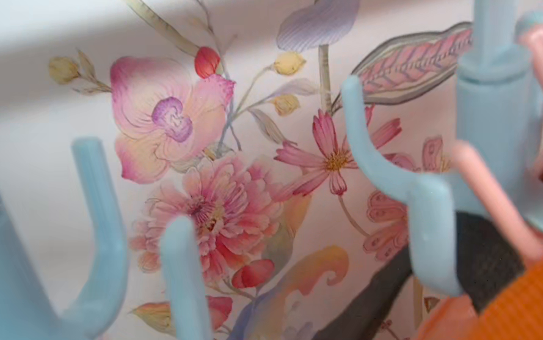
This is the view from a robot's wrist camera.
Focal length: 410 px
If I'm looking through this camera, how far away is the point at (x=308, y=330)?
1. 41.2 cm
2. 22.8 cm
1

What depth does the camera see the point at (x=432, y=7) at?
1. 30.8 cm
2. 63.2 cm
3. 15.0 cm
1

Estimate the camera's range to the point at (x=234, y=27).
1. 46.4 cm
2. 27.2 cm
2

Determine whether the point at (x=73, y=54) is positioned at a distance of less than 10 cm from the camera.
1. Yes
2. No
2

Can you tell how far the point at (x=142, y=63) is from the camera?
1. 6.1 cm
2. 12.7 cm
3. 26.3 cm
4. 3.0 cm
3

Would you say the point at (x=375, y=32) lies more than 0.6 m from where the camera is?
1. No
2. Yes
1

